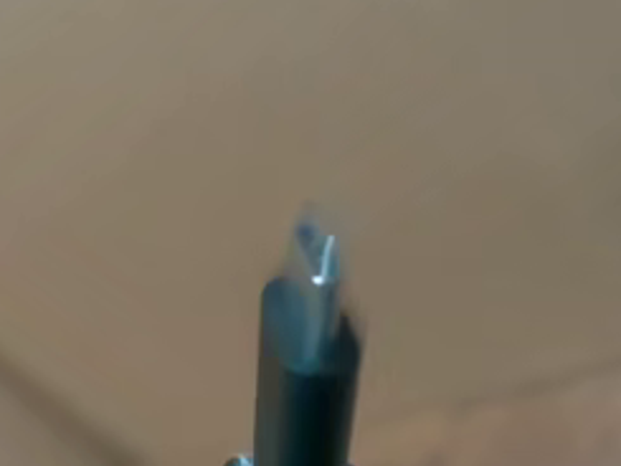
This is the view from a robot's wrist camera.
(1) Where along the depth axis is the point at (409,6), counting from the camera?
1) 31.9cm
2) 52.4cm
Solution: 2
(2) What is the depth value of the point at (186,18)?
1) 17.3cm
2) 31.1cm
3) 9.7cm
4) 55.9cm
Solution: 4
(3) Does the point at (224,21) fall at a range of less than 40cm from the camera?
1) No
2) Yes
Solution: 1
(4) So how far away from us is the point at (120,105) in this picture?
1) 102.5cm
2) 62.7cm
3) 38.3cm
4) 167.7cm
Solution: 2
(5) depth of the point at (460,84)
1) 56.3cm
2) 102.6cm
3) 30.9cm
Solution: 1
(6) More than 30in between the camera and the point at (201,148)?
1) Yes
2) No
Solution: 2
